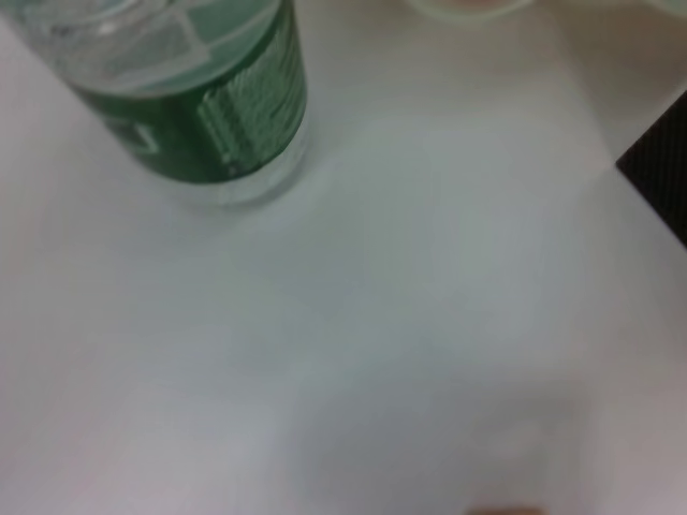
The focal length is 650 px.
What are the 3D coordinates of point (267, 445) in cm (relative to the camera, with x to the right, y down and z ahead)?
(-2.4, 5.5, 19.1)

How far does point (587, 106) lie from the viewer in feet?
0.716

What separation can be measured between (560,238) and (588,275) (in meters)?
0.014

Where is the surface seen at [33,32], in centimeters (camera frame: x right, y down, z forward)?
(-5.6, -4.0, 11.6)

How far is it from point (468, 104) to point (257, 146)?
0.272 ft

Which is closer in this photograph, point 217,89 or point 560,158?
point 217,89

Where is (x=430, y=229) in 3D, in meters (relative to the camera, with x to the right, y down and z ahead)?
(0.026, -0.010, 0.208)

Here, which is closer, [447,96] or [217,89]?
[217,89]

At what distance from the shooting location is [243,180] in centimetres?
18.4

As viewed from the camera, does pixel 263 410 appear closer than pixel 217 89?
No

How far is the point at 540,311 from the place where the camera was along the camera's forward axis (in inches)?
7.90

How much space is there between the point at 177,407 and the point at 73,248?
61mm

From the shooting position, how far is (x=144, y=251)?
207 mm

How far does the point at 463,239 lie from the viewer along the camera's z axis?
20.7cm

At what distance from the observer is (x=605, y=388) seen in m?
0.194

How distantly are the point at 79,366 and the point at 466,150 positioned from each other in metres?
0.139

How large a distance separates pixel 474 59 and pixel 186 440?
155mm

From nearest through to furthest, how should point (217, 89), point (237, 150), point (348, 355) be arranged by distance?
point (217, 89)
point (237, 150)
point (348, 355)

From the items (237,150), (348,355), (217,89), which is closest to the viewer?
(217,89)

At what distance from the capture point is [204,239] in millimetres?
208

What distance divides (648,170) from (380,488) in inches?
4.93

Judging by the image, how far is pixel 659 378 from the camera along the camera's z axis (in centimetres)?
19.5

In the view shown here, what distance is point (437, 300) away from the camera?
202mm
